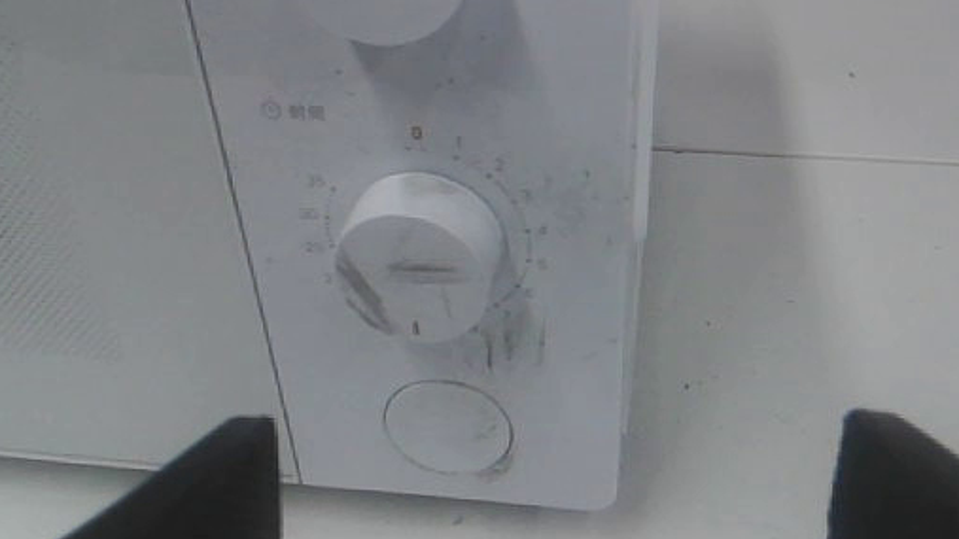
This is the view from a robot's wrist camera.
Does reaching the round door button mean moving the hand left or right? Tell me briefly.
Left, no doubt.
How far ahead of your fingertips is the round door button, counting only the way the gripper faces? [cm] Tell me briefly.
Roughly 12.1cm.
